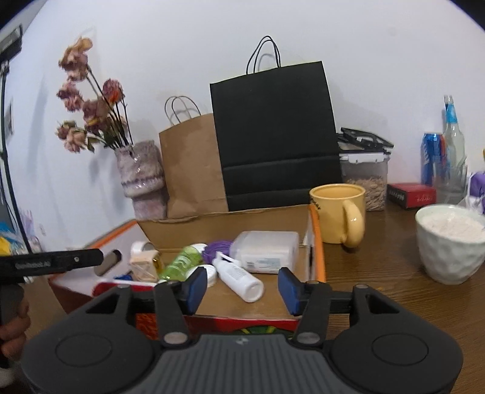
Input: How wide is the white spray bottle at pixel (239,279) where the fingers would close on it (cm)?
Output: Roughly 2.8 centimeters.
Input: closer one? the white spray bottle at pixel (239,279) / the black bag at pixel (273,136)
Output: The nearer one is the white spray bottle.
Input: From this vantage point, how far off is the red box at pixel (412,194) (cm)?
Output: It's about 37.9 centimeters away.
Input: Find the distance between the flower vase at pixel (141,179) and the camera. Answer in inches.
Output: Around 22.4 inches.
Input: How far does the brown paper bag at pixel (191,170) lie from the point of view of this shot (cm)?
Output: Roughly 55.7 centimeters.
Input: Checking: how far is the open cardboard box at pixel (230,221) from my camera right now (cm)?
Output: Its depth is about 35.8 centimeters.
